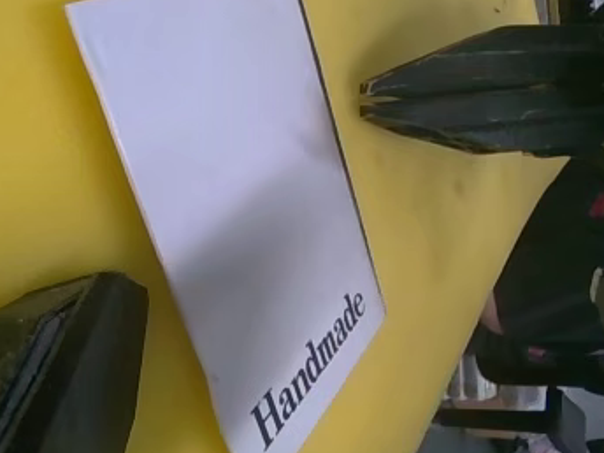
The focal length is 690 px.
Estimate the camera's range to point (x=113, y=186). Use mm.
The depth is 92 millimeters.
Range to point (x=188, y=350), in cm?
10.1 centimeters.
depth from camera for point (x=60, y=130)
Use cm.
It's 8.7 centimeters away.
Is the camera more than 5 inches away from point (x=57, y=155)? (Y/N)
N
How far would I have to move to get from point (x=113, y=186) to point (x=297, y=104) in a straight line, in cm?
About 4.8 centimeters apart.
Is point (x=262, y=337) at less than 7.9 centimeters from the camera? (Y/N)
N
